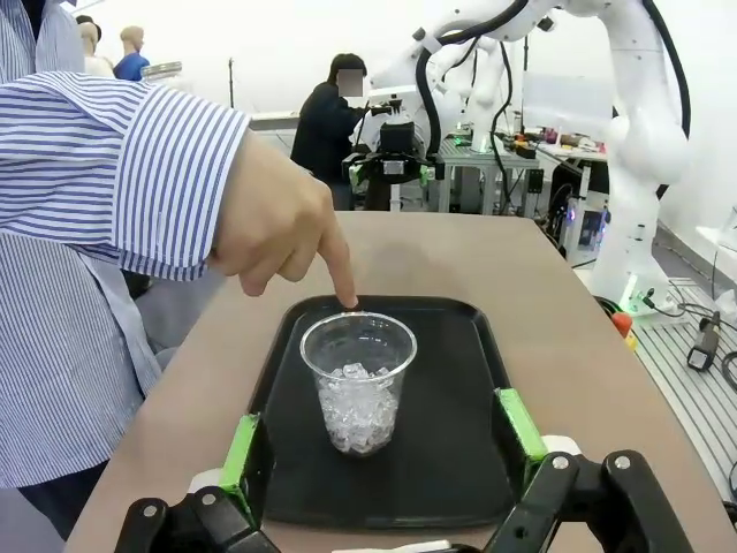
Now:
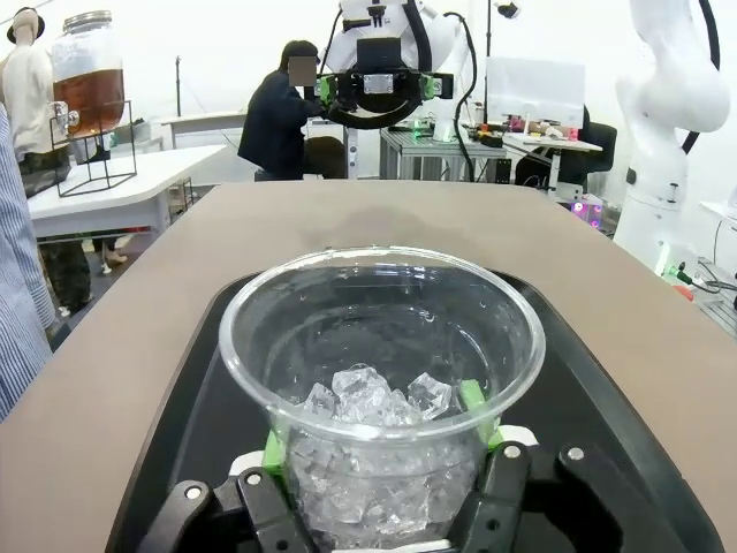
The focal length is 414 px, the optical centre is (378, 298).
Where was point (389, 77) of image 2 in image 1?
[401, 163]
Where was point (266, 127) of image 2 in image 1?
[316, 138]
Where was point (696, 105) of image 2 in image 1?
[658, 164]
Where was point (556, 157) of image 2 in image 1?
[587, 168]
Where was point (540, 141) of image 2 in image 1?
[571, 153]
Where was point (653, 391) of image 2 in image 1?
[542, 387]
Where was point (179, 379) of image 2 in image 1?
[268, 360]
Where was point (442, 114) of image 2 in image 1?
[480, 125]
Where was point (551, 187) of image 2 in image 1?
[581, 196]
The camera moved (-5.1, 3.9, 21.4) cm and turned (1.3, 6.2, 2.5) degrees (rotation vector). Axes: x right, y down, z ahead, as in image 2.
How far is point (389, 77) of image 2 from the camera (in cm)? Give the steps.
In image 1: (401, 163)
Lens distortion: too large to triangulate
Depth by eye ≈ 38.7 cm
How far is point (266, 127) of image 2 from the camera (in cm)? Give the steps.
In image 1: (316, 138)
Lens distortion: too large to triangulate
Depth by eye ≈ 211.8 cm
